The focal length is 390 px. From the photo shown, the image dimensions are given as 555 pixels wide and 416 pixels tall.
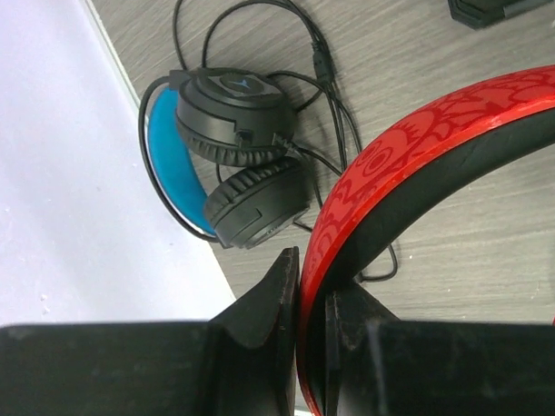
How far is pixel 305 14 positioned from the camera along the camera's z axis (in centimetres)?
32.5

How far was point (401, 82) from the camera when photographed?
29.9 centimetres

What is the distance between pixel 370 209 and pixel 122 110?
0.55m

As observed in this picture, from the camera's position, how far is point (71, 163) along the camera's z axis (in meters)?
0.51

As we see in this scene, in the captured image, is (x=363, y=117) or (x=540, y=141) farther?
(x=363, y=117)

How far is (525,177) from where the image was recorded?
27.3cm

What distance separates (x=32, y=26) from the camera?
0.50m

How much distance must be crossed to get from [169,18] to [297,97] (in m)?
0.17

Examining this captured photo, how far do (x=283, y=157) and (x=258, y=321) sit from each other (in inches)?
10.68

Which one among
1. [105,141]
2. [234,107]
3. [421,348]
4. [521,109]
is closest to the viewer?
[421,348]

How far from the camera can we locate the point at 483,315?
336 mm

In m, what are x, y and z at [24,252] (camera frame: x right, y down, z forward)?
(-0.275, 0.049, 0.454)

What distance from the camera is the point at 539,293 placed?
0.981ft

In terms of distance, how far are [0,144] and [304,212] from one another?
0.34 meters

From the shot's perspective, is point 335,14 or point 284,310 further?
point 335,14

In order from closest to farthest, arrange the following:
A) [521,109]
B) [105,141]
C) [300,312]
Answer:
[521,109] < [300,312] < [105,141]

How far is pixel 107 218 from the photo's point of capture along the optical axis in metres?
0.53

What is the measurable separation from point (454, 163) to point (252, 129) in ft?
0.76

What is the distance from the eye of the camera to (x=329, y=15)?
12.34 inches

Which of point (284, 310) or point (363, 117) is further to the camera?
point (363, 117)

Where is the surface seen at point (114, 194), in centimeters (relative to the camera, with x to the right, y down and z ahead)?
(-21.2, -1.7, 53.8)

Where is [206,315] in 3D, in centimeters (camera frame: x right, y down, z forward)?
(-10.6, 16.4, 60.9)

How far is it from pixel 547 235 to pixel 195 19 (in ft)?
1.22
